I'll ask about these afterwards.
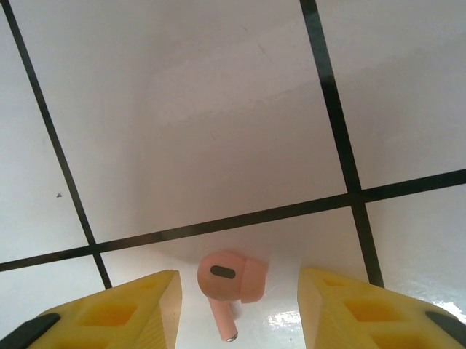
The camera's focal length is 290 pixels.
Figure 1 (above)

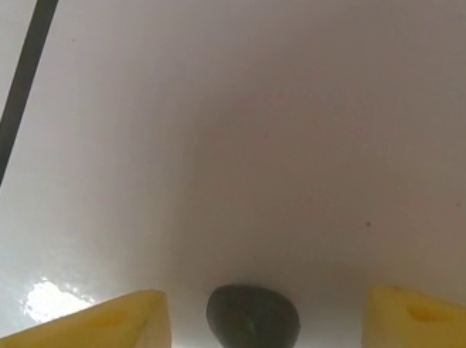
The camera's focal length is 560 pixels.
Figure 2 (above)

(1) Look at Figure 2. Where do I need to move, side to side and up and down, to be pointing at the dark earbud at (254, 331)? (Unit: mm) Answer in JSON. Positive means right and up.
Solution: {"right_mm": -2, "up_mm": -5}
